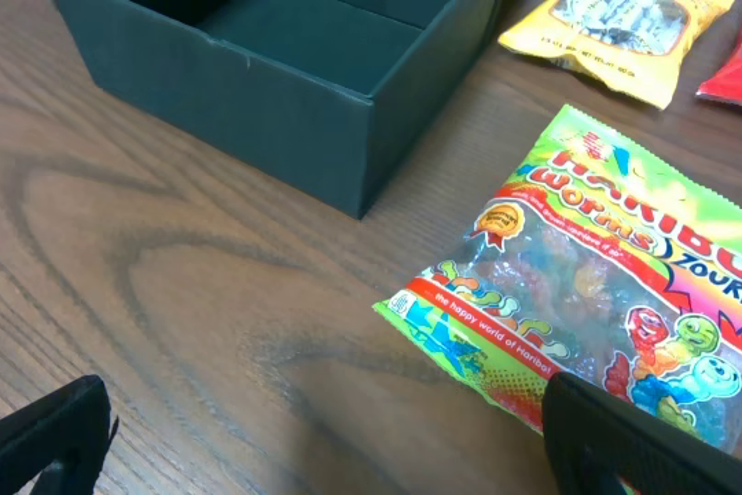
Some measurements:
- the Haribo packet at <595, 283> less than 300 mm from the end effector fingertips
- yep
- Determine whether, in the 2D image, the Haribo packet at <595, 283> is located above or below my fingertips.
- above
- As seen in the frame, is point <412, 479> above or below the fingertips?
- below
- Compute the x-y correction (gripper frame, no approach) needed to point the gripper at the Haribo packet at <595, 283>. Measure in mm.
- 125 mm to the right, 28 mm down
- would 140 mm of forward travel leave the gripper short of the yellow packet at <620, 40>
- yep
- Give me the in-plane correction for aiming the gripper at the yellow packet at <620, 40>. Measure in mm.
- 194 mm to the right, 73 mm up
